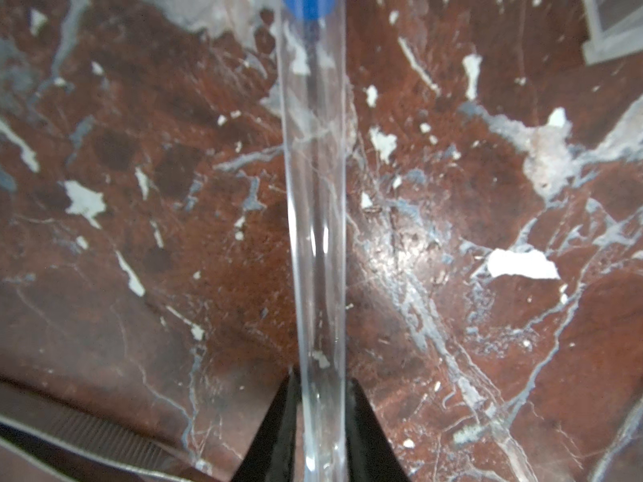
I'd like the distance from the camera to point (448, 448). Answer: Around 11.3 cm.
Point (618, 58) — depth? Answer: Approximately 7.4 cm.
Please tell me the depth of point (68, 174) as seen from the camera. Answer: The depth is 7.0 cm.
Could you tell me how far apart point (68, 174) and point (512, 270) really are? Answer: Looks like 13.4 cm.
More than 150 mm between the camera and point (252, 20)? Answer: No.
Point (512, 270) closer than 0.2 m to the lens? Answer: Yes.
